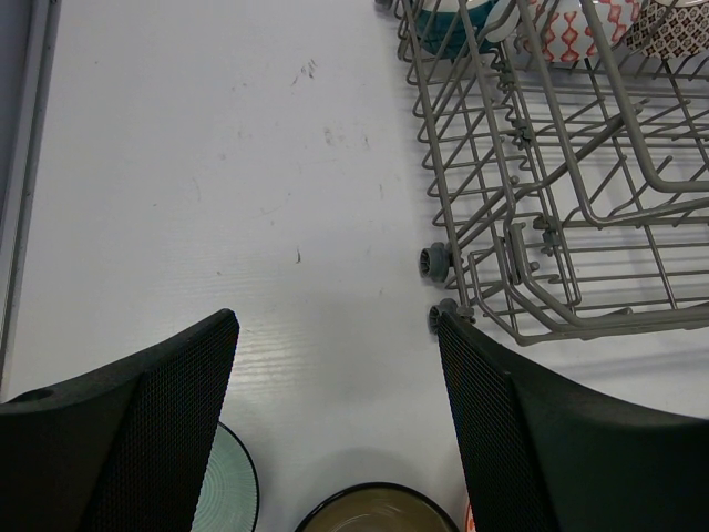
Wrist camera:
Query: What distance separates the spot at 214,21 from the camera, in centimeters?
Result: The estimated depth of the spot at 214,21 from the camera is 46.3 centimeters.
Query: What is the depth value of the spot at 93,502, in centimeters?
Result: Looking through the camera, the spot at 93,502 is about 7.1 centimeters away.
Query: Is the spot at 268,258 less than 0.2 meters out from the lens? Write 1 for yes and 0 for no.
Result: 0
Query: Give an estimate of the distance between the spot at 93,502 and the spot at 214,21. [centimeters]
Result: The real-world distance between the spot at 93,502 and the spot at 214,21 is approximately 50.8 centimeters.
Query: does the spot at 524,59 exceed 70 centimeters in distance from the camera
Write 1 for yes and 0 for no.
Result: 0
